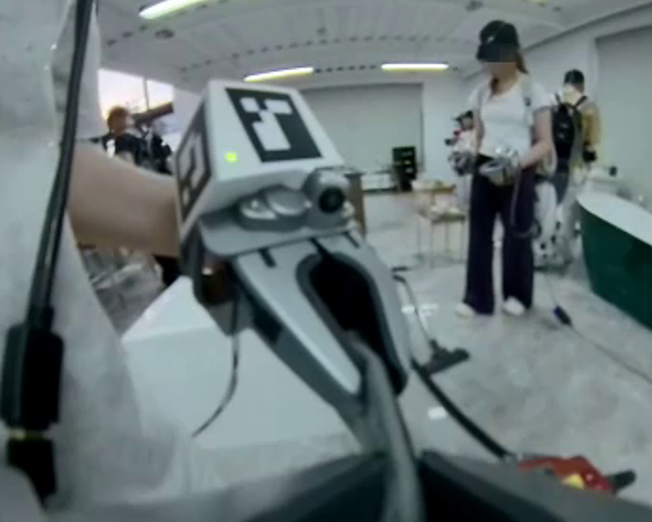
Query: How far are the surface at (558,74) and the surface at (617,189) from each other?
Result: roughly 201.0 cm
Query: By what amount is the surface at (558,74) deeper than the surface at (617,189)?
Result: roughly 74.8 cm
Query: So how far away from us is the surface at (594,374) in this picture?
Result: roughly 86.9 cm
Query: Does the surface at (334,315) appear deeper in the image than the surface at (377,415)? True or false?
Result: true
